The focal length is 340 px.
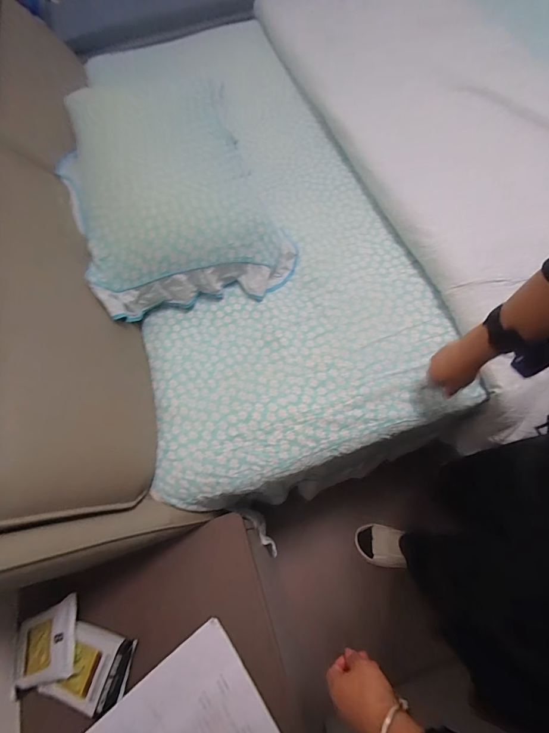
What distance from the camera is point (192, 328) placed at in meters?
0.707

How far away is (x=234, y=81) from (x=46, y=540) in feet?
3.895

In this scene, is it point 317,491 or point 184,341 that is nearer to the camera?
point 184,341

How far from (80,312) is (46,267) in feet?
0.738

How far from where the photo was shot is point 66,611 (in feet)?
1.942

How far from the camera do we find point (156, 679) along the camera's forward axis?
0.567m

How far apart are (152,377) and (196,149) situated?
50.4 cm

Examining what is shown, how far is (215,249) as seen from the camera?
65.8 centimetres

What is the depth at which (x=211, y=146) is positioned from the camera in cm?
77.8

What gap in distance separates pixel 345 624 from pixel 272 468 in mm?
537

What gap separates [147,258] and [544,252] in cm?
76.5

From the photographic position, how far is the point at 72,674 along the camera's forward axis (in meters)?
0.555

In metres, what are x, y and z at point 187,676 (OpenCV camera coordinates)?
(-0.147, 0.523, 0.575)

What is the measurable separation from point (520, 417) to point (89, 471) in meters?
0.778

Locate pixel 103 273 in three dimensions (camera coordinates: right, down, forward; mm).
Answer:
(-317, -172, 634)

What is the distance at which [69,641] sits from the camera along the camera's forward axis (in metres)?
0.573

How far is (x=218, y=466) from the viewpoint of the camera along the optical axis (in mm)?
600

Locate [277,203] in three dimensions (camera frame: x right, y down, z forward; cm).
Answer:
(0.8, -40.1, 83.9)

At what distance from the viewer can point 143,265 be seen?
2.114ft

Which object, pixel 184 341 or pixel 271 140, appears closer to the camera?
pixel 184 341

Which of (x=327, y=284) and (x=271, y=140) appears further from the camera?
(x=271, y=140)
